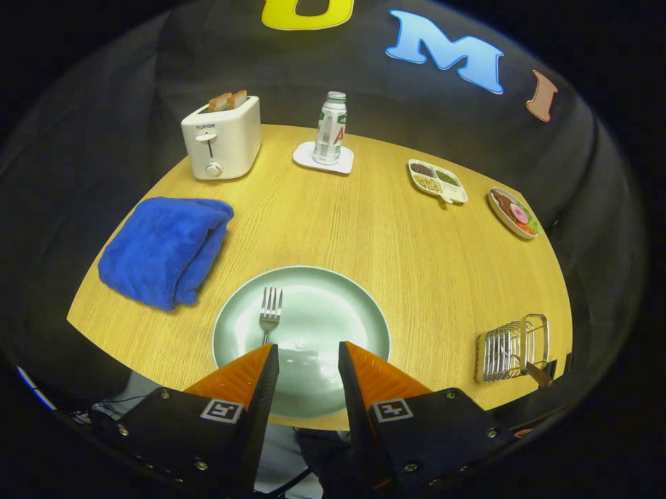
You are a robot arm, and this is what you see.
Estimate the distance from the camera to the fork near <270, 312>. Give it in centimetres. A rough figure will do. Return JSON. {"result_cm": 25}
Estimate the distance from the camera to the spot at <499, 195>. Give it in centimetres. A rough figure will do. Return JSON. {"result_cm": 52}
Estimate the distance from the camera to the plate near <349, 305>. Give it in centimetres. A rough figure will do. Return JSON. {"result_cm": 27}
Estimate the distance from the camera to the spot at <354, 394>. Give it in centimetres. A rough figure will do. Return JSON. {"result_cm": 8}
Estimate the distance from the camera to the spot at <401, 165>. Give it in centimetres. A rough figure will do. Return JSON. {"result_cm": 55}
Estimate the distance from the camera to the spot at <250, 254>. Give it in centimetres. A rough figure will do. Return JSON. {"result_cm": 30}
